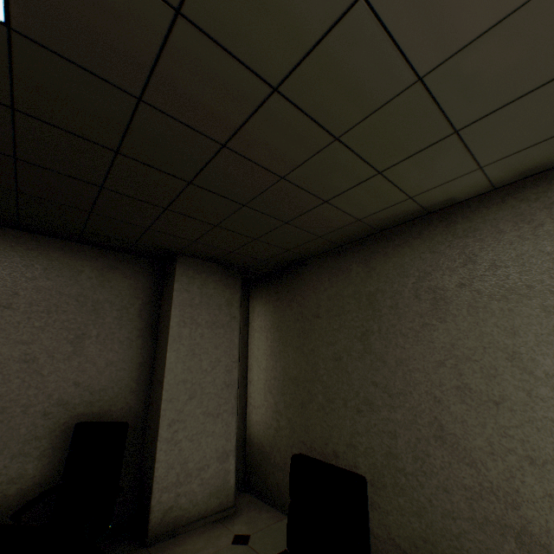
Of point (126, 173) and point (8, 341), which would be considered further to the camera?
point (8, 341)

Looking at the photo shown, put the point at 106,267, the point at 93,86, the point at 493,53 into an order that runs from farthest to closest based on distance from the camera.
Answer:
1. the point at 106,267
2. the point at 93,86
3. the point at 493,53

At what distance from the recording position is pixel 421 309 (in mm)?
2490

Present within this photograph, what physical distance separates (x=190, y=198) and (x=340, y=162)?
1.25 m

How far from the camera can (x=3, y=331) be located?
8.61 feet

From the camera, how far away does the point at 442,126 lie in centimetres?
163

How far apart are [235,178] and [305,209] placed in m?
0.72

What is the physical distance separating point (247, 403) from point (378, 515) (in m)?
2.16

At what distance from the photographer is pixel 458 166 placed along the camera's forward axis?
6.43 ft

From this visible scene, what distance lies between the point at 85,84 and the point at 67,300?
242 cm

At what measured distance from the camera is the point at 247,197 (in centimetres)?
232

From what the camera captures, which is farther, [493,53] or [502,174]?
[502,174]

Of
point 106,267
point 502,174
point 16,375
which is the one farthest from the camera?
point 106,267

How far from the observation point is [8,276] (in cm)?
273

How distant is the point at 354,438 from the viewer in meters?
2.74

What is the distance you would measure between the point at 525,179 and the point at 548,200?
23 centimetres

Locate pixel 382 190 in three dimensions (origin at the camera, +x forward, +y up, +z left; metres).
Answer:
(2.24, 0.70, -0.85)

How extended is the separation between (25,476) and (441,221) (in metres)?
4.42

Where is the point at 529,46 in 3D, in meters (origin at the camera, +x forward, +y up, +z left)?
(1.21, 1.01, -1.10)

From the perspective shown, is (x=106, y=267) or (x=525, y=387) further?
(x=106, y=267)

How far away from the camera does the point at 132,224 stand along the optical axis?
9.05ft

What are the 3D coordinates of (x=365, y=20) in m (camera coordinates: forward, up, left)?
(1.12, 1.03, -0.36)

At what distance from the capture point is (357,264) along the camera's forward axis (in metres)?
3.09
